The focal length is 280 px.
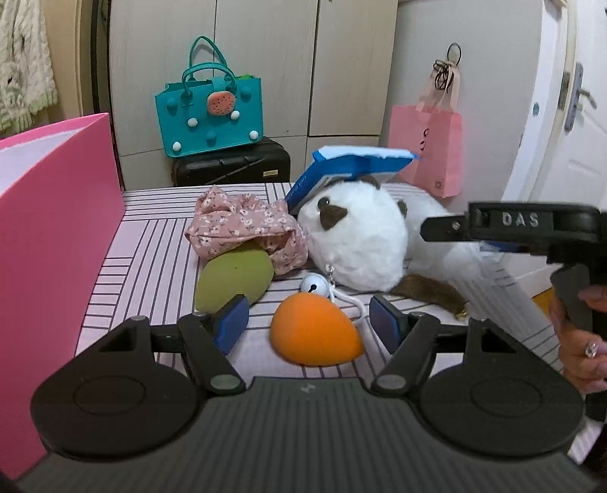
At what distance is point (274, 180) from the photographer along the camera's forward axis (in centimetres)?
85.1

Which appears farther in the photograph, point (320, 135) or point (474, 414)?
point (320, 135)

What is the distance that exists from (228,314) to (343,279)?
9.7 centimetres

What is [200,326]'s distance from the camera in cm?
9.2

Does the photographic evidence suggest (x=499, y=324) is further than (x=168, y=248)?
No

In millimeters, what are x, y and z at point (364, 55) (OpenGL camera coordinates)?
(225, 698, -929)

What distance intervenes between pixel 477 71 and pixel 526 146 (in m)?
0.274

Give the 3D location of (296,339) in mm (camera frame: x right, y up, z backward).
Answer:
(-6, -55, -142)

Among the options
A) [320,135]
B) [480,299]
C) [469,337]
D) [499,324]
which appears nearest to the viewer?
[469,337]

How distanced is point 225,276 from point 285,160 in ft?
2.354

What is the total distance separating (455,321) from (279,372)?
0.443 feet

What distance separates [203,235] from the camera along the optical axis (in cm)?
16.3

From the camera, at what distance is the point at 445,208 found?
872 millimetres

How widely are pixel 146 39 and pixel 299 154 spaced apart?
727mm

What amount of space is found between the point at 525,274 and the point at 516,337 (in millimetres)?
1037

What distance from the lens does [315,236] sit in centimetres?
19.1

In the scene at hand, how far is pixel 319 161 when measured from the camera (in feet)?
0.572

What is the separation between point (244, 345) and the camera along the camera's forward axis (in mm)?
161

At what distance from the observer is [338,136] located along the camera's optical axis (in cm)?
110.6

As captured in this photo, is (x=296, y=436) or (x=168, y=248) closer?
(x=296, y=436)

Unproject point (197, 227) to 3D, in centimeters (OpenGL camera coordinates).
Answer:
(-6.9, 0.4, -17.1)

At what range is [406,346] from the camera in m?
0.077

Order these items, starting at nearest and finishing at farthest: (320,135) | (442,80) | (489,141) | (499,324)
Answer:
(499,324) < (489,141) < (442,80) < (320,135)
